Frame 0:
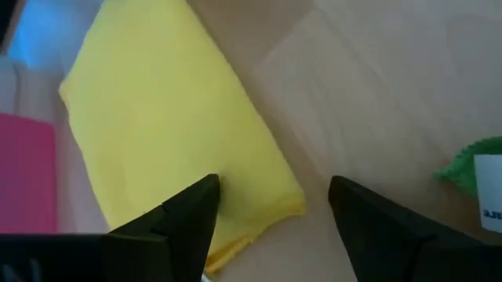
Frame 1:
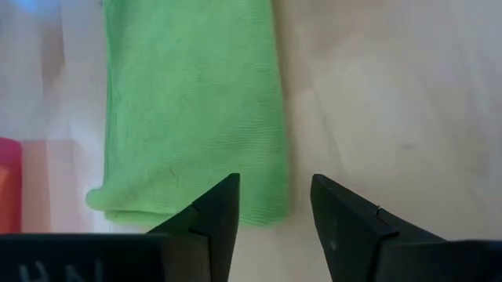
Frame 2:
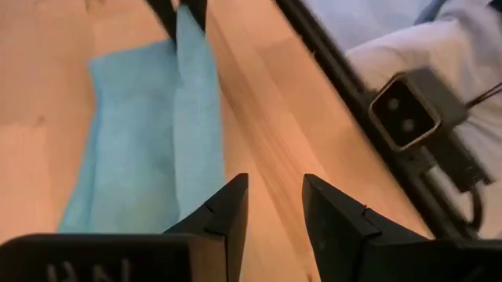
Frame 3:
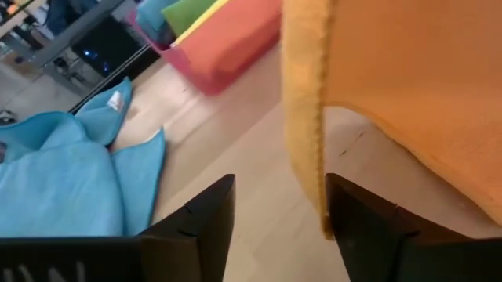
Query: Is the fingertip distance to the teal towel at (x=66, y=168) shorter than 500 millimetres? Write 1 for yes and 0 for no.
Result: 1
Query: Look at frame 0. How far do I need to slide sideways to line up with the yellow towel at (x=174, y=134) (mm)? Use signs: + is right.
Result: -58
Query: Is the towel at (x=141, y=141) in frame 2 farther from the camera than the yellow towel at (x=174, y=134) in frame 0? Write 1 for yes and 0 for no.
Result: 1
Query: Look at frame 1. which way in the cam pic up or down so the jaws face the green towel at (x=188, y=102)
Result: up
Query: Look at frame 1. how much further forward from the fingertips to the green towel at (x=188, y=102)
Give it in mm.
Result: 78
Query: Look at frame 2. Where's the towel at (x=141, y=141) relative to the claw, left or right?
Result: left
